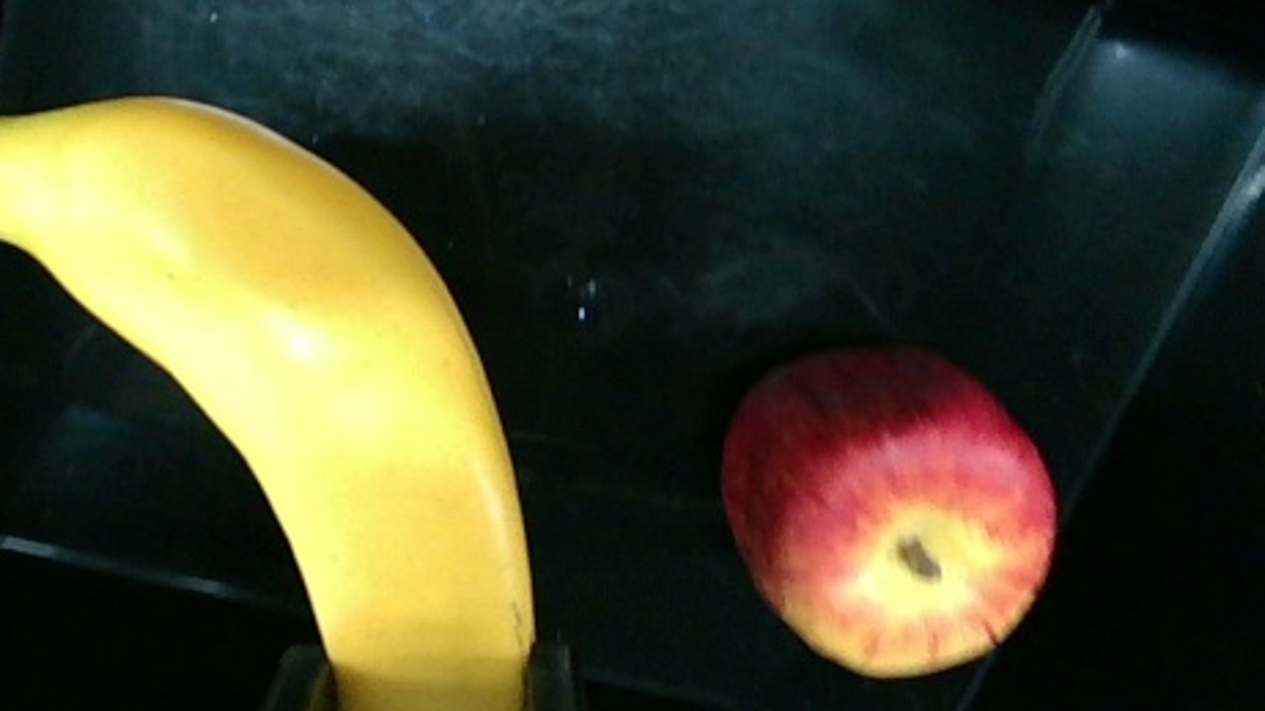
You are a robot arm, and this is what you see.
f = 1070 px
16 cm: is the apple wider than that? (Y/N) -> N
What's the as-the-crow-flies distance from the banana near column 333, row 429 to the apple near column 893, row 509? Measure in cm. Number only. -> 13.4
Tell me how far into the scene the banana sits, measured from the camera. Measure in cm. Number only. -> 14.2
